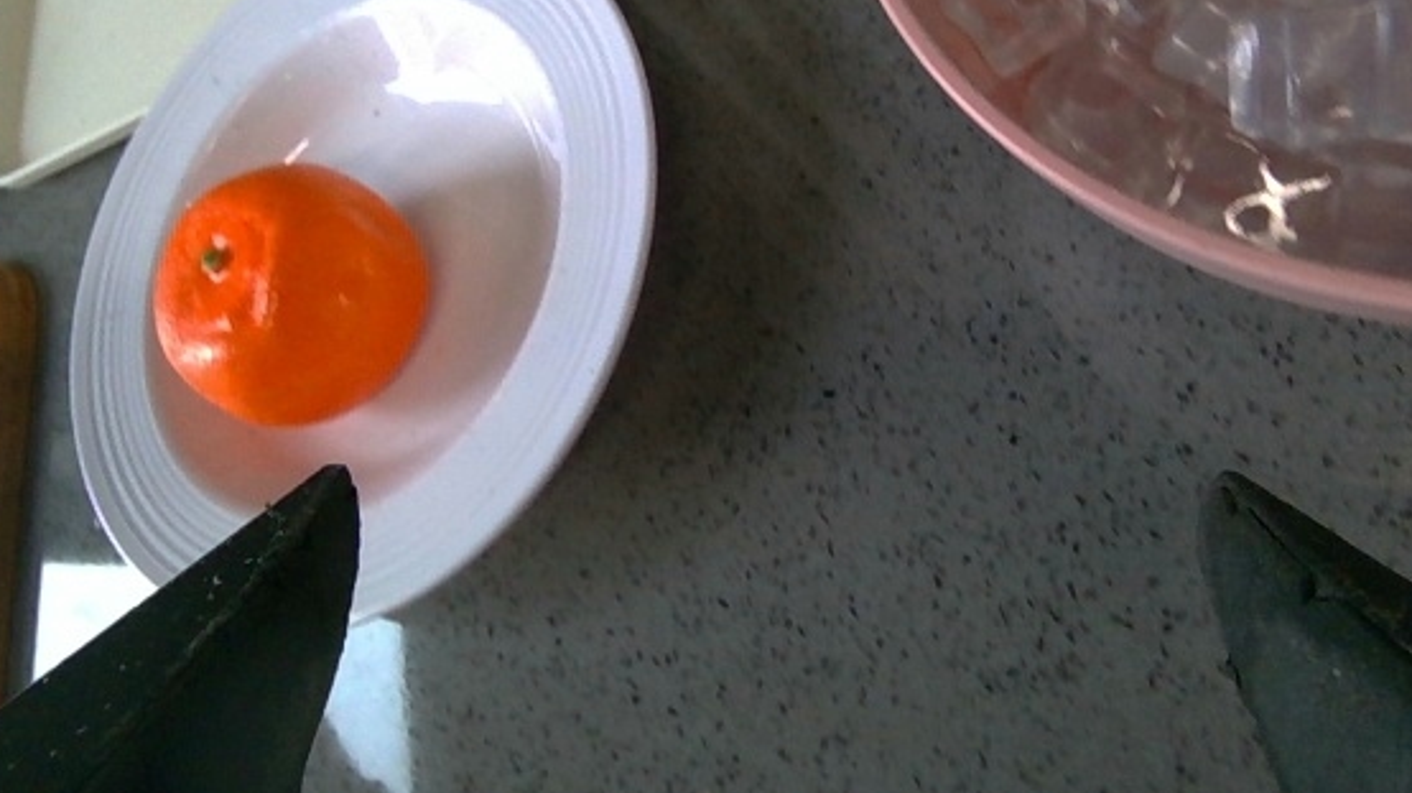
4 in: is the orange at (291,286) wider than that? No
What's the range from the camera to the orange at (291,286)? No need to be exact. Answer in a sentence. The estimated depth of the orange at (291,286) from the camera is 0.26 m.
